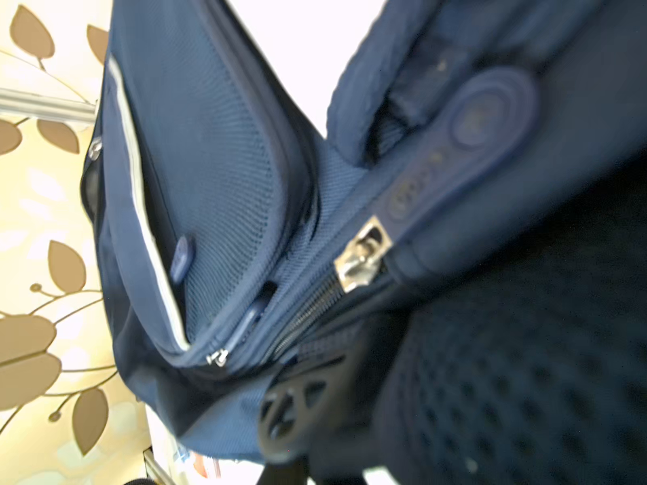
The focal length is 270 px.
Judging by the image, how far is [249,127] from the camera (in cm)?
8.8

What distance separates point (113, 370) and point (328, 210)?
0.736 m

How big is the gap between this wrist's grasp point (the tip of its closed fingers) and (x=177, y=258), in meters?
0.089

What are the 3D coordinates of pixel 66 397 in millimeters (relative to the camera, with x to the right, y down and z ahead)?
(-515, 290, 516)

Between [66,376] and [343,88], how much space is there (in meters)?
0.752

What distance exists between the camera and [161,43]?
0.443 ft

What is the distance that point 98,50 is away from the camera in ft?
1.587

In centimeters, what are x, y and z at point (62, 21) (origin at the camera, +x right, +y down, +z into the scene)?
(-43.2, -34.1, 41.8)

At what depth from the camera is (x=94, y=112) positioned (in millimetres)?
609

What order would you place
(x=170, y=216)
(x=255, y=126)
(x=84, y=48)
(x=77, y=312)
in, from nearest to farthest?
1. (x=255, y=126)
2. (x=170, y=216)
3. (x=84, y=48)
4. (x=77, y=312)

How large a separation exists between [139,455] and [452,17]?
84.6cm

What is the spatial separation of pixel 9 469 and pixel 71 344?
19.5 cm

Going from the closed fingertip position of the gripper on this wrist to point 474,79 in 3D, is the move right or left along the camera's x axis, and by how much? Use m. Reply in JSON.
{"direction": "right", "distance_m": 0.033}

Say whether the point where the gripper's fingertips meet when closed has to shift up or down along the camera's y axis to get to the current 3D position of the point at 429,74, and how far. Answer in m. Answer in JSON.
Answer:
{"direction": "up", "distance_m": 0.081}

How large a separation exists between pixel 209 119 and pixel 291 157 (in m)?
0.053

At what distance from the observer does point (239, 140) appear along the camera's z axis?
0.094m

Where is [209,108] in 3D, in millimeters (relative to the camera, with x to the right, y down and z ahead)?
(-47, -51, 108)

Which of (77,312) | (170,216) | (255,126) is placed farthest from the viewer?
(77,312)

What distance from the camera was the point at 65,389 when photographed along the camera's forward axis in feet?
1.694

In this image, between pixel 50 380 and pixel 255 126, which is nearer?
pixel 255 126

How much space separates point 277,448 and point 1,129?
0.825m

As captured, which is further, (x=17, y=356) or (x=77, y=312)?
(x=77, y=312)

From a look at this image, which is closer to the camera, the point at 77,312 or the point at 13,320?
the point at 13,320

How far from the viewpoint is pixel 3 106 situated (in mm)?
508

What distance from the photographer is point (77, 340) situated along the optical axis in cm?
54.1

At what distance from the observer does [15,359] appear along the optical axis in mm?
473

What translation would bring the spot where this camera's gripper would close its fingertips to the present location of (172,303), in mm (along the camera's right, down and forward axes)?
(-72, -21, 39)
